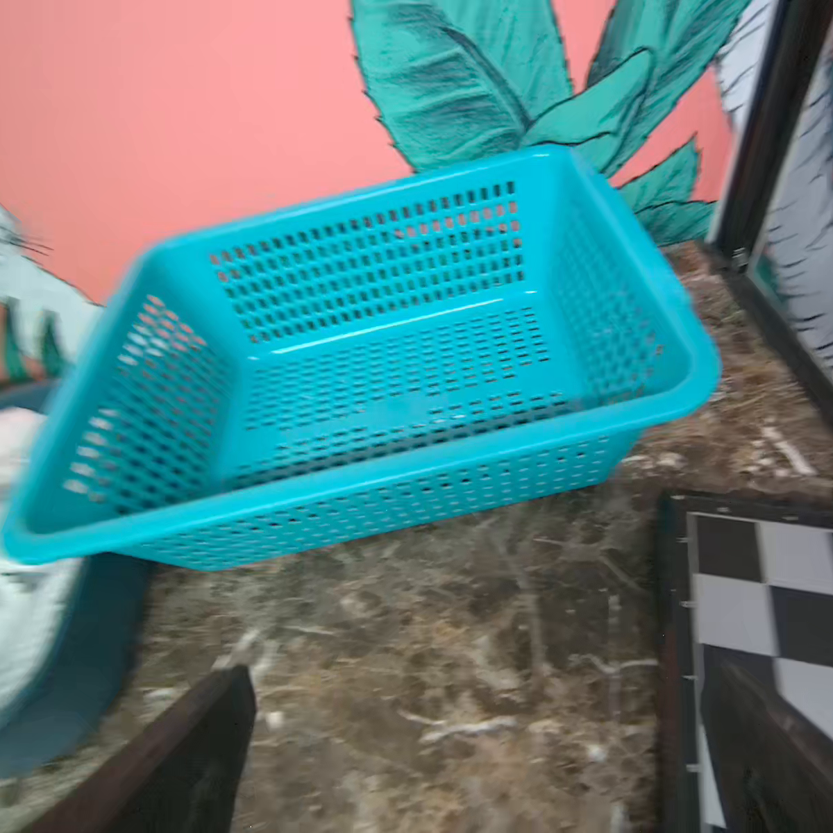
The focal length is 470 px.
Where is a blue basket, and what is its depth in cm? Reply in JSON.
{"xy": [414, 351], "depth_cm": 40.2}
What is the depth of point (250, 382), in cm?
41.0
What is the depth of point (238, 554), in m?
0.284
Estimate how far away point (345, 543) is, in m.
0.308
